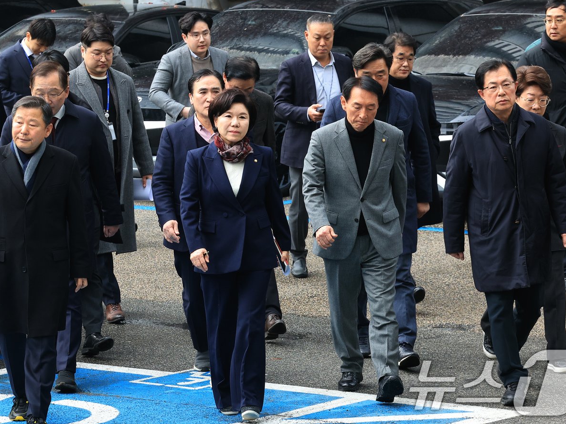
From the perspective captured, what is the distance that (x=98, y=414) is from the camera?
1098 centimetres

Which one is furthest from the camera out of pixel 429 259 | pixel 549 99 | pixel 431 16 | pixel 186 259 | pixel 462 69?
pixel 431 16

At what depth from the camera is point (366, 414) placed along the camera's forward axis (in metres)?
10.7

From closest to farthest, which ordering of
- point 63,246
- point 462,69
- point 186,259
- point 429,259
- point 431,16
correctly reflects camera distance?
point 63,246 < point 186,259 < point 429,259 < point 462,69 < point 431,16

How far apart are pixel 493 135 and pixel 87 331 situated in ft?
11.4

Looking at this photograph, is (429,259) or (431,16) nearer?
(429,259)

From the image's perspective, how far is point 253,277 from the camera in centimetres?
1094

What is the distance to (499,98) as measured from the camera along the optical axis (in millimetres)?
11362

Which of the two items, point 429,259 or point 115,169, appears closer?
point 115,169

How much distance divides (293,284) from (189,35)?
2259mm

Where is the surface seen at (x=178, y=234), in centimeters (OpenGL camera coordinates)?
(-61, -13, -1217)

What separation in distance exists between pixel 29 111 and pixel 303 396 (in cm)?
231

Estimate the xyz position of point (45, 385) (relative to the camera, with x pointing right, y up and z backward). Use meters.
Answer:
(-1.19, -0.87, -10.42)

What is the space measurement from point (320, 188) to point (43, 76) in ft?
5.67

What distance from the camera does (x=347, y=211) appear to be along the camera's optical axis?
11566 millimetres

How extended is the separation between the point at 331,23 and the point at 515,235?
5791 mm

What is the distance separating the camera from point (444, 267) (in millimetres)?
18200

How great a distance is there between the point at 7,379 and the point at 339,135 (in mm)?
2564

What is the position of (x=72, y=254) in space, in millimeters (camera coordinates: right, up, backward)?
(-1103, -223, -10866)

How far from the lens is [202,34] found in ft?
54.7

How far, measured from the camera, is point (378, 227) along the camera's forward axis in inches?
454

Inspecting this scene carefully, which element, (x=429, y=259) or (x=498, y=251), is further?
(x=429, y=259)

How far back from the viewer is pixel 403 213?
477 inches
